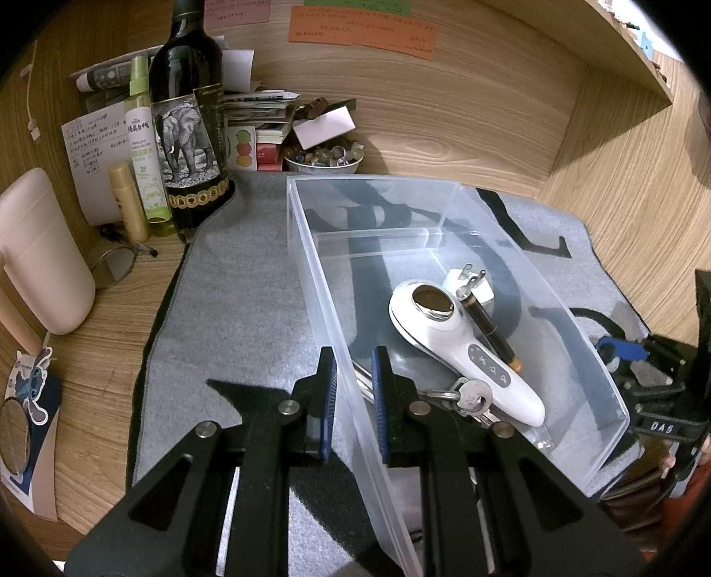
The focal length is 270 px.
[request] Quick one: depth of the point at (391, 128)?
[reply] roughly 37.5 centimetres
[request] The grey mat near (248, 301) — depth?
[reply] roughly 20.9 centimetres
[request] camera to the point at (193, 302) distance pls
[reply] roughly 19.9 centimetres
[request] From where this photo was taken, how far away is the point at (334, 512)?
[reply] roughly 11.6 centimetres
